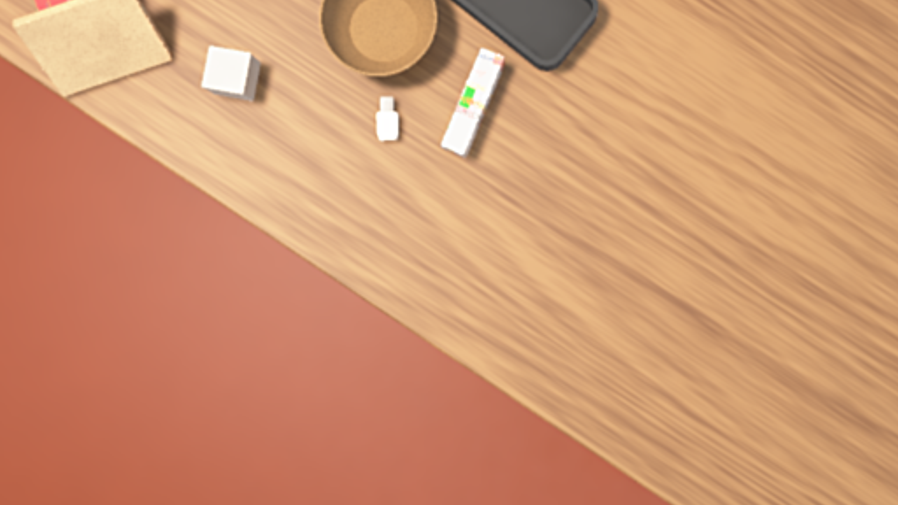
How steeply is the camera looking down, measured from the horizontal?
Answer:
85 deg
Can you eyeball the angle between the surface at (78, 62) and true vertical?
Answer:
37 deg
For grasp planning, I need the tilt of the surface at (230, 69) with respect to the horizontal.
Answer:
0 deg
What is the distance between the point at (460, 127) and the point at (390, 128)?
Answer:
2.7 inches
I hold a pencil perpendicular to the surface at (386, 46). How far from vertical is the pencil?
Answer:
0 deg
